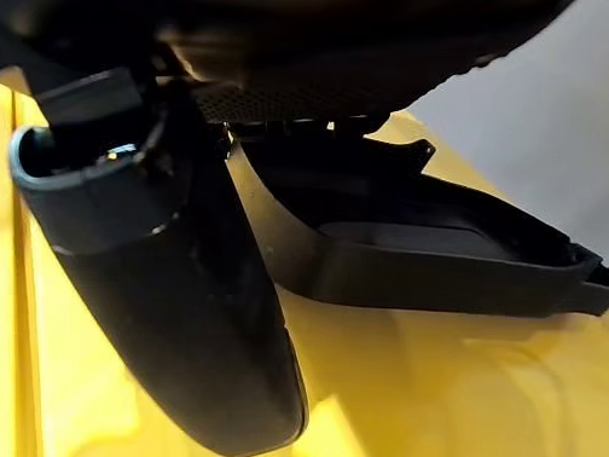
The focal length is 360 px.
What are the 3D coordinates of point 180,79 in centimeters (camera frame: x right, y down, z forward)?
(-2.0, -2.4, 5.8)

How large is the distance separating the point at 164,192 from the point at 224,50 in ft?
0.075

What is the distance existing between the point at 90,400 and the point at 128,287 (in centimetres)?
7.9

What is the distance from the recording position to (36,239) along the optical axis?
0.143 metres

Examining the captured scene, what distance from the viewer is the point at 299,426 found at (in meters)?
0.087

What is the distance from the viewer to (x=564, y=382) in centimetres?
21.1

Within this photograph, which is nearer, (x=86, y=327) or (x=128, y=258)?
(x=128, y=258)

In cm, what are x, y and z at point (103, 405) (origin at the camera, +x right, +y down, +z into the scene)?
(-6.5, 5.7, 11.0)

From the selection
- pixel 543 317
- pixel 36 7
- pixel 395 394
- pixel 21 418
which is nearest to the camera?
pixel 36 7

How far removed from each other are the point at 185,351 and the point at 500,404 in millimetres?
172

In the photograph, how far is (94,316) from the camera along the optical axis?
0.206 ft

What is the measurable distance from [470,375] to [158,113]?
0.190 m

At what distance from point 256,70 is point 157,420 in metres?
0.110

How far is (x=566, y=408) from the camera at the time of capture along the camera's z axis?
0.194 metres

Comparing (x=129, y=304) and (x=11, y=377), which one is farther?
(x=11, y=377)

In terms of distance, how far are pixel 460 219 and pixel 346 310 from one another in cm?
16.2

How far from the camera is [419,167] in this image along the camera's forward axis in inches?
11.26

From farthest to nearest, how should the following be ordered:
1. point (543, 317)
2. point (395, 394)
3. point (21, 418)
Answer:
point (543, 317) > point (395, 394) > point (21, 418)

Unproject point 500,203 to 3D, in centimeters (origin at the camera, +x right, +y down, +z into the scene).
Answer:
(15.5, -1.9, 30.8)

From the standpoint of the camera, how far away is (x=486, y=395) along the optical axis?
0.179m

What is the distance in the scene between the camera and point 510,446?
0.527 ft

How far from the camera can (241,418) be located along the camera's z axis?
7.7cm

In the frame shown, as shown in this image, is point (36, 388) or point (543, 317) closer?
point (36, 388)
